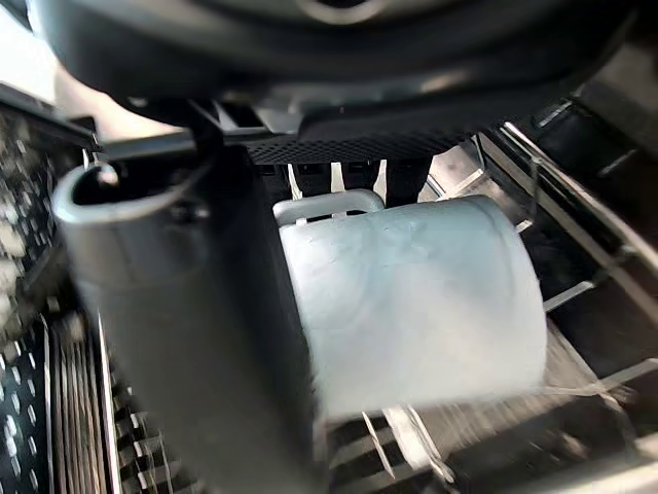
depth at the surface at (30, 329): 25 cm
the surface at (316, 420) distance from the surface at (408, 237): 6 cm
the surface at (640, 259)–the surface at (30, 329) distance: 42 cm
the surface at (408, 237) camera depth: 9 cm
